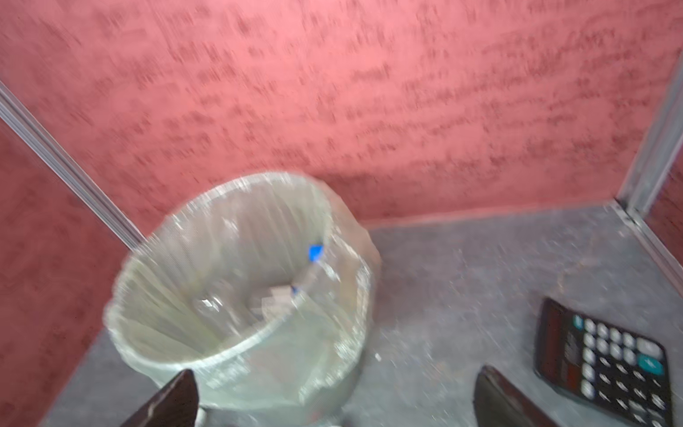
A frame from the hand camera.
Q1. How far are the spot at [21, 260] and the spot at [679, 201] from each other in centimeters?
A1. 125.9

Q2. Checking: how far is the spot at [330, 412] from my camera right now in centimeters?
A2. 44.0

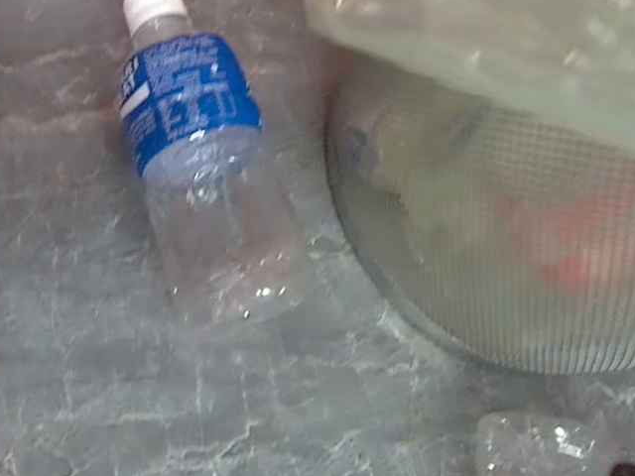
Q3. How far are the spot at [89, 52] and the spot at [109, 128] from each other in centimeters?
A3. 4.4

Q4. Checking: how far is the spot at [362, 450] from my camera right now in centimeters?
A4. 33.2

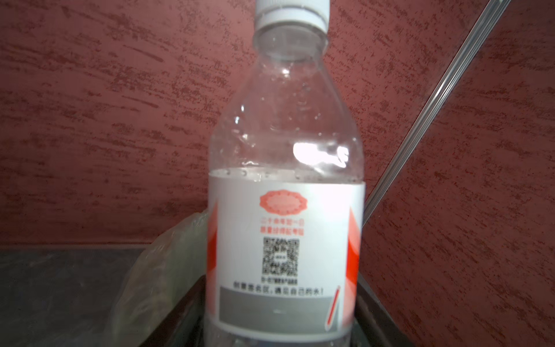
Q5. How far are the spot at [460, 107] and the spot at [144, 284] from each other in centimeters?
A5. 89.6

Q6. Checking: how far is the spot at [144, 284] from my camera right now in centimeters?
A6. 22.4

